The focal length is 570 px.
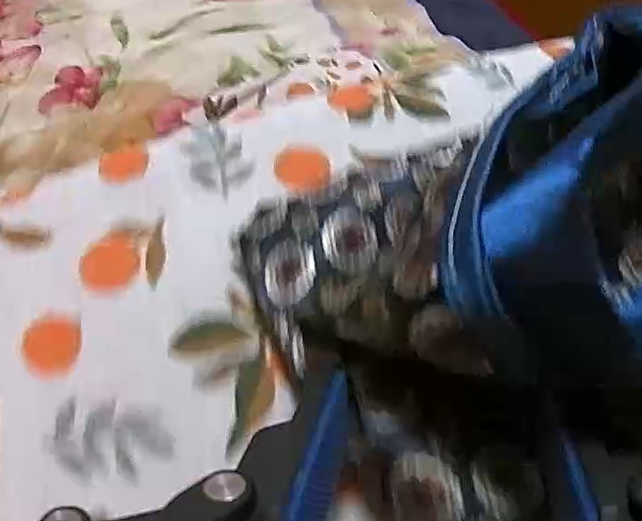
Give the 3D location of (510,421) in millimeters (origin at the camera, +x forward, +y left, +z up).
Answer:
(123, -43, -38)

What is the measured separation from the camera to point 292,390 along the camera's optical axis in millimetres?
153

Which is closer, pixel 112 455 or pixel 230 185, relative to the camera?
pixel 112 455

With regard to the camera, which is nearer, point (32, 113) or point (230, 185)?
point (230, 185)

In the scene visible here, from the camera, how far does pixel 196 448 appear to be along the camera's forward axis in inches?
5.66

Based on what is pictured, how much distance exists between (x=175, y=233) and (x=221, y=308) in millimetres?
33

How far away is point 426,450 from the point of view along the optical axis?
0.12 meters

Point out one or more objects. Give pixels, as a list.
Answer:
- garment [635,249]

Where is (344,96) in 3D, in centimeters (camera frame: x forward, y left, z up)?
(23.1, -0.8, 6.9)

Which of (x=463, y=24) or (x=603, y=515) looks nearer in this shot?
(x=603, y=515)

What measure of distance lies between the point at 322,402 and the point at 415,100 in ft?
0.54

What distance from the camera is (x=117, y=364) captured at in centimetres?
15.6

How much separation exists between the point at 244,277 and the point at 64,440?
0.07m

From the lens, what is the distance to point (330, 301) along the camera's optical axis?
0.14 metres

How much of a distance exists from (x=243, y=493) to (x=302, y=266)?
0.08 m

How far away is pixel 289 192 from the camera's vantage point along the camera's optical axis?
0.646 feet

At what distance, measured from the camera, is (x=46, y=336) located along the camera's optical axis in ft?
0.52

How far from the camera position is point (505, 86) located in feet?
0.81
